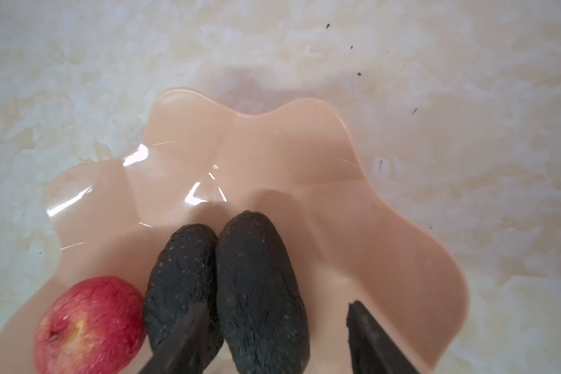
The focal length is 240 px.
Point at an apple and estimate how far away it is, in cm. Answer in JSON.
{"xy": [91, 332], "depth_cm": 13.0}
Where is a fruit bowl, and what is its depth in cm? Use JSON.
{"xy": [217, 161], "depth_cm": 17.7}
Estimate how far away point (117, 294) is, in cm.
14.1
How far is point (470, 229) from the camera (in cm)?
16.2
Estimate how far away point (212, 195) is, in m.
0.187
